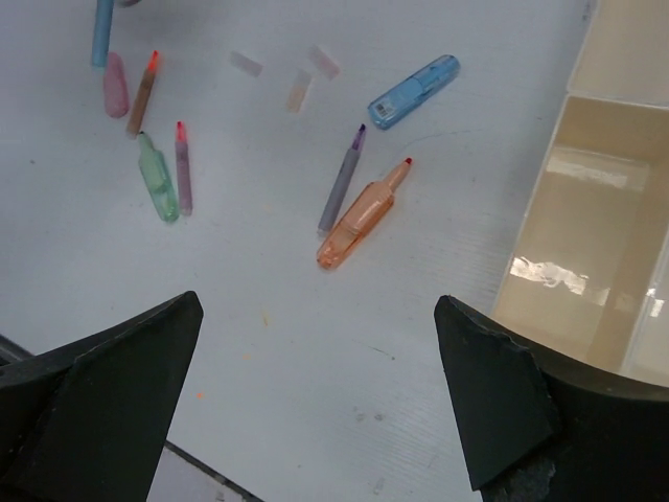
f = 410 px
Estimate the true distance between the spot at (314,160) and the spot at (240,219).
0.091 m
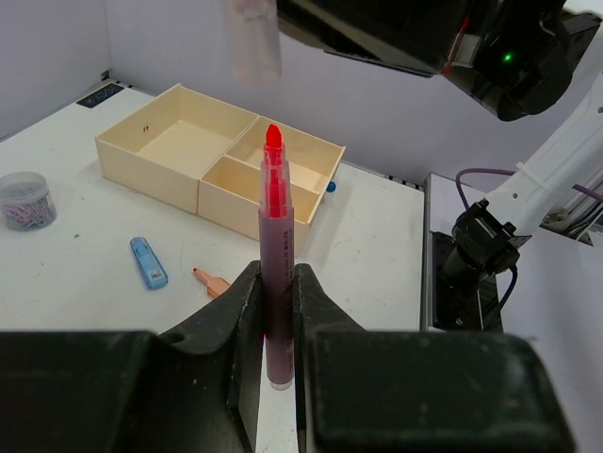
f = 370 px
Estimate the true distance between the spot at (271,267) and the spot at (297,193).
0.454 m
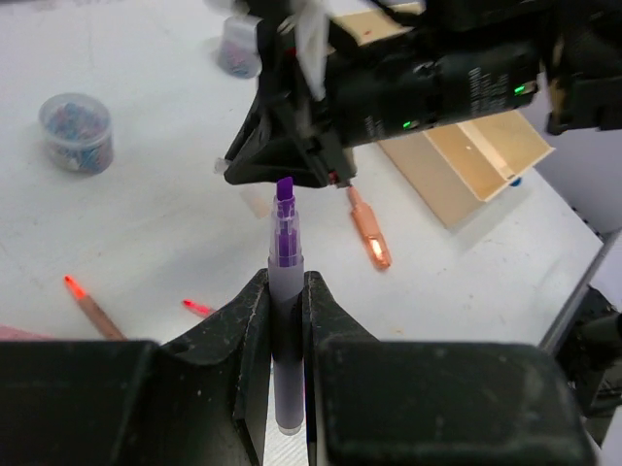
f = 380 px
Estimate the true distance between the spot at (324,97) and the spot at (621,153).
0.683 m
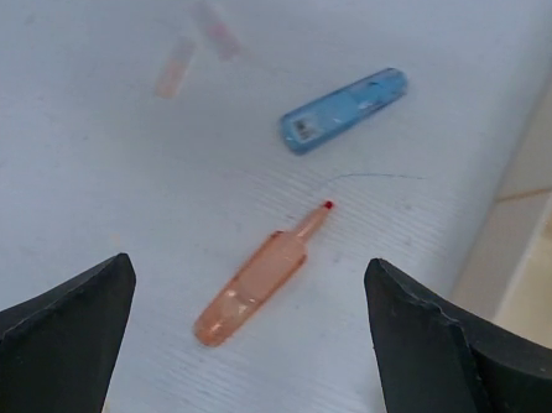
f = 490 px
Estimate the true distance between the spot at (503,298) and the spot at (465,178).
0.100 m
